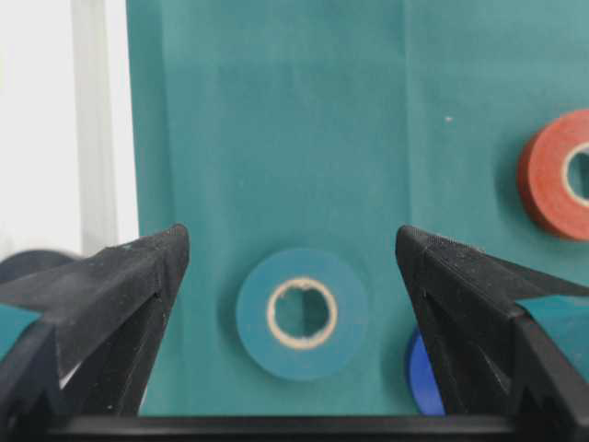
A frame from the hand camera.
Given pixel 361,50 and pixel 567,314, return the one farther from the camera. Tell me briefly.
Answer:
It would be pixel 361,50.
